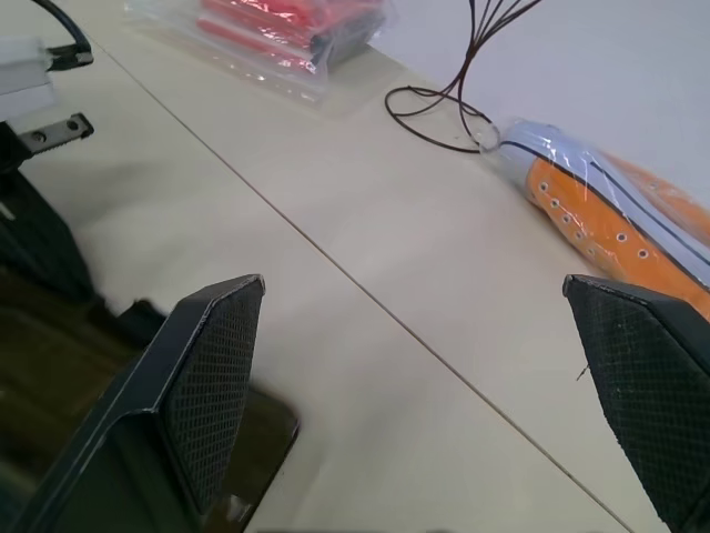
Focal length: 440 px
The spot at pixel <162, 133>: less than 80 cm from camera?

yes

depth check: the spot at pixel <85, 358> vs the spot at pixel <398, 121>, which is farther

the spot at pixel <398, 121>

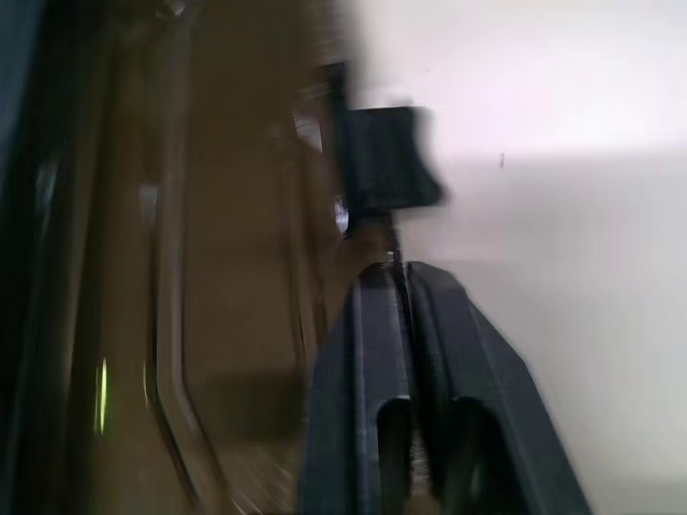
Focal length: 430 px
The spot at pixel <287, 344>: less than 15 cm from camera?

yes

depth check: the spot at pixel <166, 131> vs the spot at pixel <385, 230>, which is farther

the spot at pixel <166, 131>

